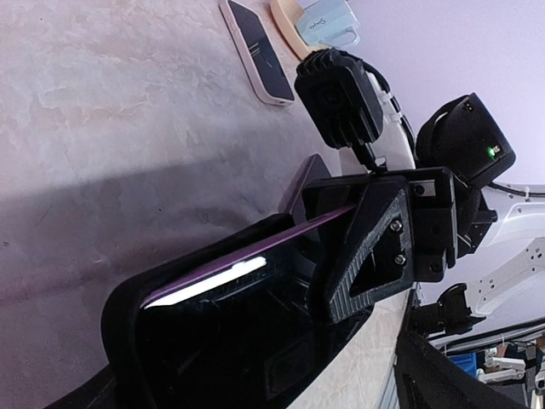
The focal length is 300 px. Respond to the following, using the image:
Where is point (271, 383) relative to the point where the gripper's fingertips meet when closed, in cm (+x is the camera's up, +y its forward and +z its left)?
(-1.3, 0.1, 0.2)

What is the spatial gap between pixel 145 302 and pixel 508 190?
32.4 cm

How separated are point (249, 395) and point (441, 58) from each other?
77.7 centimetres

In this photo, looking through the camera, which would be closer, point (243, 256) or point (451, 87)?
point (243, 256)

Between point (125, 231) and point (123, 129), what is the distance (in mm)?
62

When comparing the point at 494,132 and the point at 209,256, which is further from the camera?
the point at 494,132

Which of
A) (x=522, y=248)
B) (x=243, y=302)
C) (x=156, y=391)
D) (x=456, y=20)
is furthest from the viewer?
(x=522, y=248)

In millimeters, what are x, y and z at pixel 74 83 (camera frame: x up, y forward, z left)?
(69, 136, 114)

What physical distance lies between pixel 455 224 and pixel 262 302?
0.13m

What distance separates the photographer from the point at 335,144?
166 mm

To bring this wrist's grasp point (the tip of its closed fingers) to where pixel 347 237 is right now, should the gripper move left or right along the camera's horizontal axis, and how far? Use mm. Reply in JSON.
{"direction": "right", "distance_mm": 33}

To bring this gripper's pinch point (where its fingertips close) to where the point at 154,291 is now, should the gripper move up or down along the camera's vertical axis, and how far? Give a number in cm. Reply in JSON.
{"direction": "up", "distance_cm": 3.0}

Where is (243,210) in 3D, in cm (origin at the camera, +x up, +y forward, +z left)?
(-0.4, 22.9, 2.3)

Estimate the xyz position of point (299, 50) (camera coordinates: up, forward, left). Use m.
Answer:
(0.253, 0.450, -0.042)

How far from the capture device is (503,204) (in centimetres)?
23.8

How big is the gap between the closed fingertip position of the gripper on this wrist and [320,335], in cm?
3.5

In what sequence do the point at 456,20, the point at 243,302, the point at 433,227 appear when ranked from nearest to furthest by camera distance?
the point at 243,302, the point at 433,227, the point at 456,20

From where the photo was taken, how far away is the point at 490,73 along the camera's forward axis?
536 mm

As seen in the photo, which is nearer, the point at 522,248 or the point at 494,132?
the point at 494,132

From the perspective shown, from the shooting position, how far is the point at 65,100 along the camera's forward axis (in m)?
0.13

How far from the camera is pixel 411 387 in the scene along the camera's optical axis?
3.17 inches

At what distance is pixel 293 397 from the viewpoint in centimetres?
10.4

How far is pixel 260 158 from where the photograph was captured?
273mm

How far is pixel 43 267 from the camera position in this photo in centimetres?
10.1

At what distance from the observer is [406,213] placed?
0.16 metres

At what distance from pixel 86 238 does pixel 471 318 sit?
1.967 ft

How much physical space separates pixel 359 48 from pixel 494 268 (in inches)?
26.63
